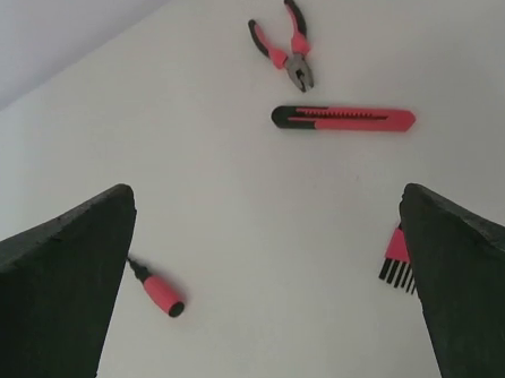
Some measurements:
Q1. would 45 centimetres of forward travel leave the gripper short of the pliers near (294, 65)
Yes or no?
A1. No

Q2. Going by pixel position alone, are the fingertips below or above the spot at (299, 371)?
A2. Above

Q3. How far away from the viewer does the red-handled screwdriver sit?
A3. 46.4 centimetres

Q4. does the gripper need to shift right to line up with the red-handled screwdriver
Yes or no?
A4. No

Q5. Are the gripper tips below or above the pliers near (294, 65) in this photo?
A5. Below

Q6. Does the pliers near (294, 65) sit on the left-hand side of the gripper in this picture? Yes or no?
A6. No

